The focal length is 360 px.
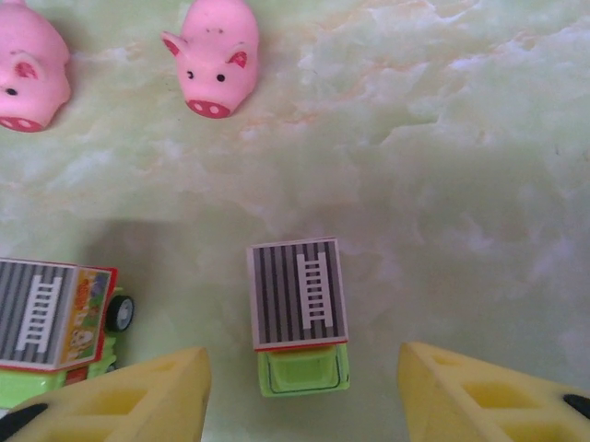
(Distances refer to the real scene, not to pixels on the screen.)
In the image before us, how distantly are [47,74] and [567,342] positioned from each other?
21.9cm

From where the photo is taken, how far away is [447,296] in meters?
0.134

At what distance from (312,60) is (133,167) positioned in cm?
8.9

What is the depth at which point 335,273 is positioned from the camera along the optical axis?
10.2 cm

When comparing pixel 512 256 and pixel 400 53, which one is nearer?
pixel 512 256

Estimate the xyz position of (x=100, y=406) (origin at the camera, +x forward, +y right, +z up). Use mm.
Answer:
(68, -38, -35)

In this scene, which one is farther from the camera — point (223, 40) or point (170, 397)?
point (223, 40)

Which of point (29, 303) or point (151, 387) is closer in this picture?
point (151, 387)

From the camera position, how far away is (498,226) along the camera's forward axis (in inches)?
5.50

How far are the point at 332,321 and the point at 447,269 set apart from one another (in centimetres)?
6.1

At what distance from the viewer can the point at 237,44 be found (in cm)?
12.6

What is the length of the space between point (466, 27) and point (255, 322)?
6.21 inches

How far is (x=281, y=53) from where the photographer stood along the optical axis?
0.158 m

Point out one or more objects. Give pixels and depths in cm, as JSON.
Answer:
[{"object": "edge pig", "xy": [28, 68], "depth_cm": 13.1}, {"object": "grey-roofed truck", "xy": [296, 315], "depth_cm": 10.0}, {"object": "snout-on pig", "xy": [214, 56], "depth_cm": 12.9}]

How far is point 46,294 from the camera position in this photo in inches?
3.90

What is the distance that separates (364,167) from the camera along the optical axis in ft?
0.478

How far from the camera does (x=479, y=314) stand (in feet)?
0.434

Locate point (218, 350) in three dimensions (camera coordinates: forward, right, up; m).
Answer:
(0.130, -0.029, -0.047)
